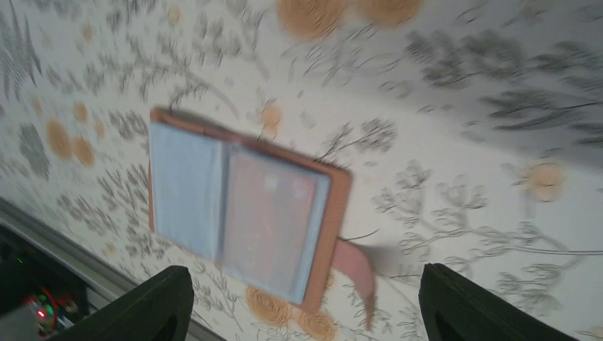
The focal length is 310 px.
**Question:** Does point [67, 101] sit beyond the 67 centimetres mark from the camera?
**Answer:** No

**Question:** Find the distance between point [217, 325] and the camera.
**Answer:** 26.4 centimetres

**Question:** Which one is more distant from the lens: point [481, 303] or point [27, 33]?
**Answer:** Point [27, 33]

